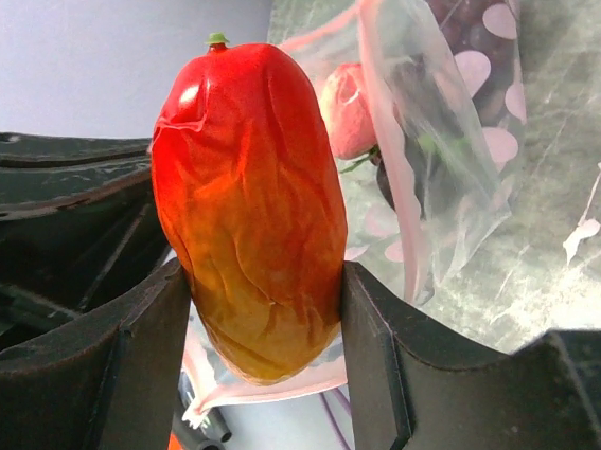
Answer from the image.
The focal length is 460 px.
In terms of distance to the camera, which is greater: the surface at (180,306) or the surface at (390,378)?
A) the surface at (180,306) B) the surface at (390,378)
A
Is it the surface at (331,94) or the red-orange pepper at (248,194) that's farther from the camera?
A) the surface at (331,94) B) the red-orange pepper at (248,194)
A
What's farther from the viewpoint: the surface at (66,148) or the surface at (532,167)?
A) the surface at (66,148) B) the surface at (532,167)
B
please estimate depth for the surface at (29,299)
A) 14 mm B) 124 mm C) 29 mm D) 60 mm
B
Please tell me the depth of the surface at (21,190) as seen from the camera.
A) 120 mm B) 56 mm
A
